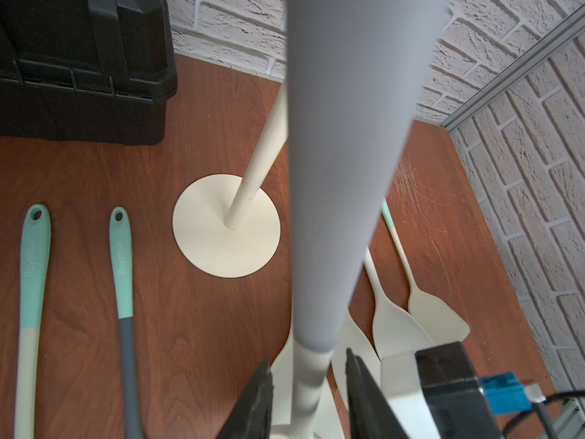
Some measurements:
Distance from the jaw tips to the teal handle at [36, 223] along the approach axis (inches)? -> Approximately 6.1 inches.
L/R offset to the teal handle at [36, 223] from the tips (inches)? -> 10.6 inches to the left, roughly.
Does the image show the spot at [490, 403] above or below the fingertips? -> The spot at [490, 403] appears below the fingertips in the image.
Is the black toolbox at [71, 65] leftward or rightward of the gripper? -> Looks like left.
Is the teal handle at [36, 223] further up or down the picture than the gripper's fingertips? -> The teal handle at [36, 223] is further up in the picture.
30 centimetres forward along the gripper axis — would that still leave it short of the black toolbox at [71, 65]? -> no
